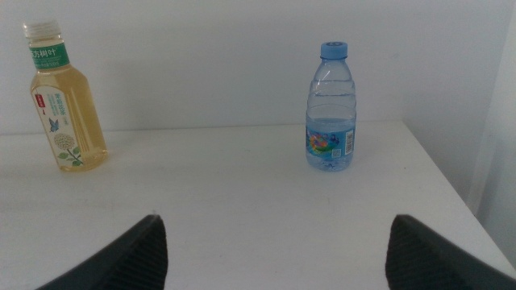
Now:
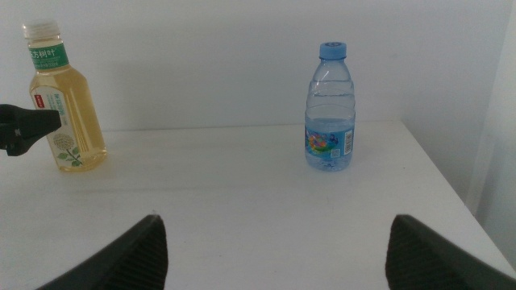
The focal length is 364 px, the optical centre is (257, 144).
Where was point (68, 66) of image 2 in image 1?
[68, 65]
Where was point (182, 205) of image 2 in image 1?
[183, 204]
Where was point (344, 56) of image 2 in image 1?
[345, 56]
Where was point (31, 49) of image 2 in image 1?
[31, 48]
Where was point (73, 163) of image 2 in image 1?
[74, 163]
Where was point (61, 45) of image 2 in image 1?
[62, 44]
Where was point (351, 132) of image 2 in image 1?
[352, 132]
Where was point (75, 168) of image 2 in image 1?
[75, 168]
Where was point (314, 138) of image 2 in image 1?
[314, 138]
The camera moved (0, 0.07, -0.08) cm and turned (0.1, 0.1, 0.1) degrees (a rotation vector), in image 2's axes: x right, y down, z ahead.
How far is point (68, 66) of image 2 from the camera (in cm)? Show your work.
In image 1: (68, 65)
Lens distortion: small
Without the rotation = (68, 65) rotated by (-0.1, -0.1, -0.1) degrees = (67, 66)
Shift in x = 67 - 68 = -1 px, too small to triangulate
Depth ~ 49.0 cm
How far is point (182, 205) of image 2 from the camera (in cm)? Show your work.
In image 1: (183, 204)
Lens distortion: small
Without the rotation = (183, 204) rotated by (-0.1, -0.1, -0.1) degrees = (182, 205)
Shift in x = 182 - 182 = 0 px, too small to triangulate
Depth ~ 44.8 cm
